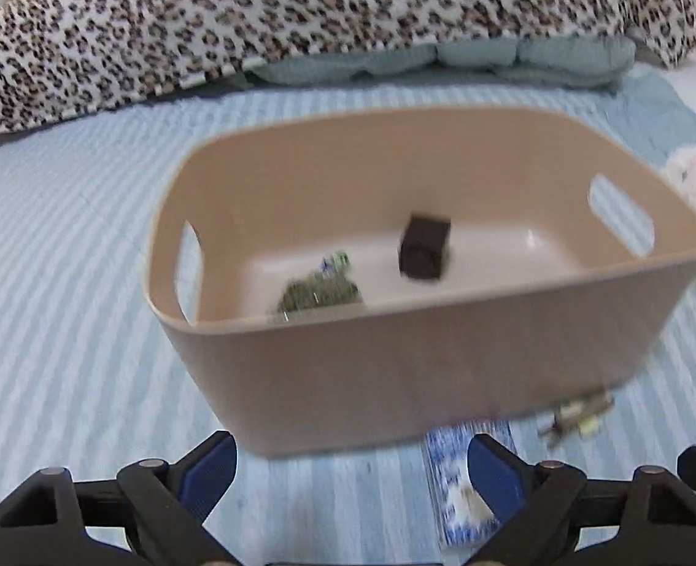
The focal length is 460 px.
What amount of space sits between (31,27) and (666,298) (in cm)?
93.6

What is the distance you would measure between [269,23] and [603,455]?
0.666 meters

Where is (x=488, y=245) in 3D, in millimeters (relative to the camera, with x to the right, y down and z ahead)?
(117, -33, 369)

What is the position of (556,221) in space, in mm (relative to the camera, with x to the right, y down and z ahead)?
(174, -54, 355)

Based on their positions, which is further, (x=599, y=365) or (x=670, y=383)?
(x=670, y=383)

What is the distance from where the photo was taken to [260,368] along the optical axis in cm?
17.1

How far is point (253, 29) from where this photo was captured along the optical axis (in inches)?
23.59

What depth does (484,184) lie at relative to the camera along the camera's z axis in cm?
35.6

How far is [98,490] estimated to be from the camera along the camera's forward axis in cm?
8.3

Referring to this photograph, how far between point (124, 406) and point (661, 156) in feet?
2.271

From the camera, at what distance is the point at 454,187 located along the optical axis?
355 millimetres

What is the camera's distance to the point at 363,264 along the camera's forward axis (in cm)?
35.4

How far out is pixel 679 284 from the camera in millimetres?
188

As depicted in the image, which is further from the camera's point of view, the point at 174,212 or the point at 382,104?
the point at 382,104

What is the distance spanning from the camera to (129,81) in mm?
627

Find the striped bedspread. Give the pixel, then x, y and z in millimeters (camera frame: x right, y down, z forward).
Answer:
[16,298], at (-300, 6, 336)

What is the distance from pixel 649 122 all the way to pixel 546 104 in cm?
17.6

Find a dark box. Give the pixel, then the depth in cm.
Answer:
(424, 249), 32.8 cm

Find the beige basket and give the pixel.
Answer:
(452, 360)

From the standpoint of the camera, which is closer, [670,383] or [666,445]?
[666,445]
